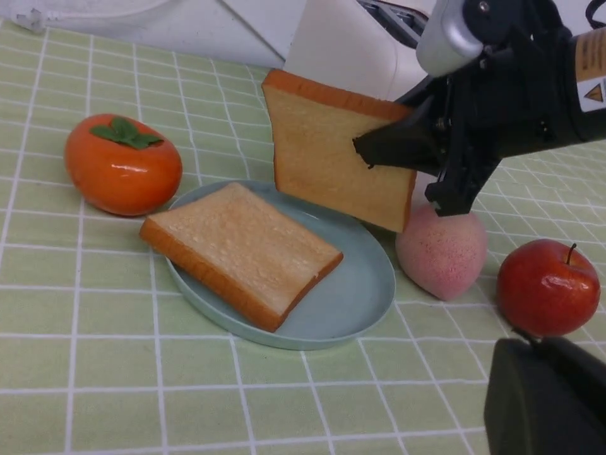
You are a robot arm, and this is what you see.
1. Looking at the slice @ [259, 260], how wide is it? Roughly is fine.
~11 centimeters
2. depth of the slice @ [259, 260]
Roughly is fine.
~40 centimeters
